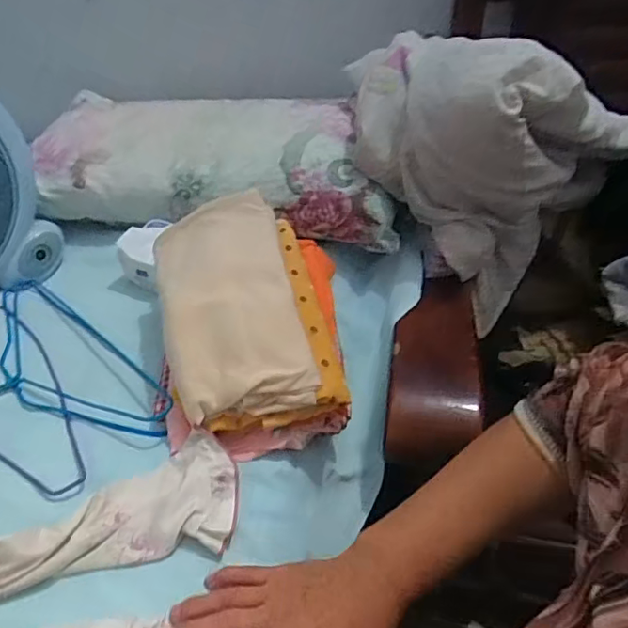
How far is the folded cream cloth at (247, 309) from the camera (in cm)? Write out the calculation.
Edges: (203, 204), (262, 415)
Actual span ≈ 23.3 cm
Apparent span = sqrt((262 - 203)^2 + (415 - 204)^2) = 219 px
Focal length ≈ 560 px
Distance = focal length * actual span / apparent span = 560 * 23.3 / 219 = 59.6 cm
